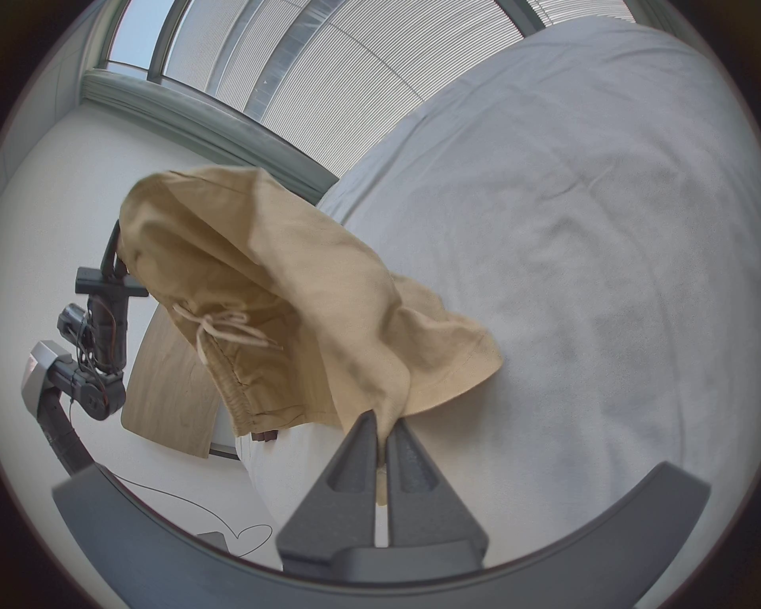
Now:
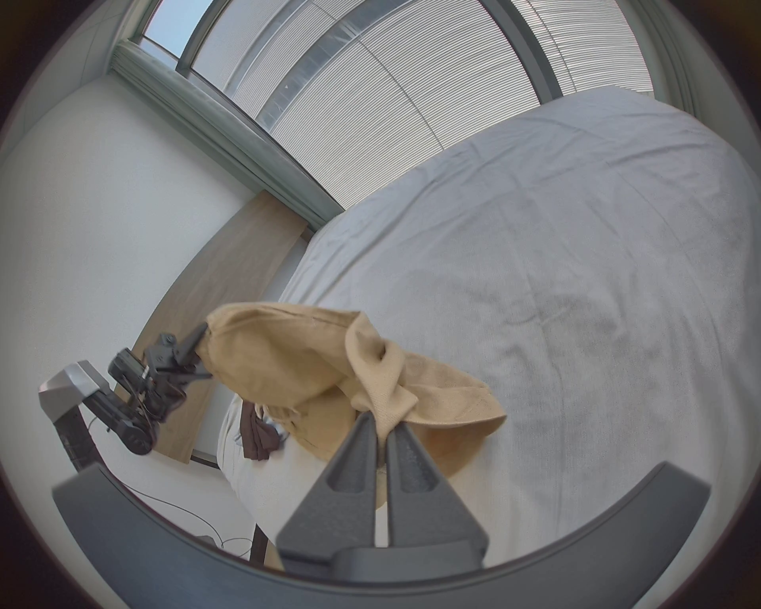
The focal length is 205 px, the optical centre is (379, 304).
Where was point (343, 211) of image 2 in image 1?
[338, 179]
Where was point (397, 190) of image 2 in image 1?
[390, 140]
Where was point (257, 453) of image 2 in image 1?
[263, 433]
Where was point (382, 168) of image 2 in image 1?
[372, 128]
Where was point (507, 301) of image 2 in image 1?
[535, 178]
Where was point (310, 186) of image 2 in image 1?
[302, 160]
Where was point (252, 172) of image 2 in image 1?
[240, 157]
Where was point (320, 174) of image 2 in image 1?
[310, 146]
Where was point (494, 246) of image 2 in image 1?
[503, 138]
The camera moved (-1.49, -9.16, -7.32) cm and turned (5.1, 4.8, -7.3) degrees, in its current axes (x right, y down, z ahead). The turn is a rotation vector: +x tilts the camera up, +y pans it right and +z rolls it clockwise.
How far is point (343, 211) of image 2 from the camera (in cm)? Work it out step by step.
In image 1: (338, 179)
Lens distortion: too large to triangulate
Depth by eye ≈ 126.4 cm
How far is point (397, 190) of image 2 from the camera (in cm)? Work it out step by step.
In image 1: (390, 140)
Lens distortion: too large to triangulate
Depth by eye ≈ 82.4 cm
